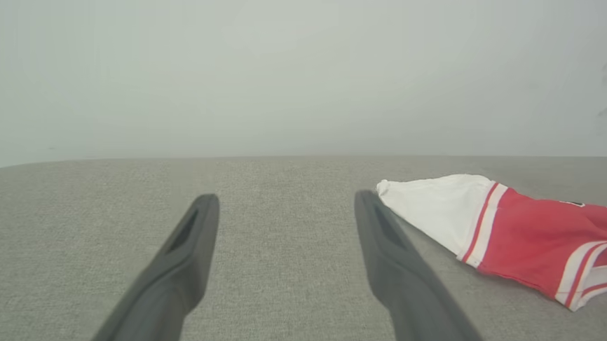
Check if pixel (270, 220) is closer to camera than pixel (41, 96). (yes/no)
Answer: yes
Between pixel (62, 18) and pixel (485, 192), what's closest to the camera?
Answer: pixel (485, 192)
Say the depth of pixel (113, 163). Give it in centimeters. Roughly is fine. Number only.
Answer: 46
Say the depth of pixel (162, 87). Give it in centimeters. Roughly is fine. Number only.
Answer: 60
Pixel (574, 17) — depth in centimeters? Roughly is fine. Number only.
Answer: 62
Calculate the distance from pixel (574, 17) to pixel (113, 163). Give it in centimeters. Roughly is fine. Number only.
Answer: 82
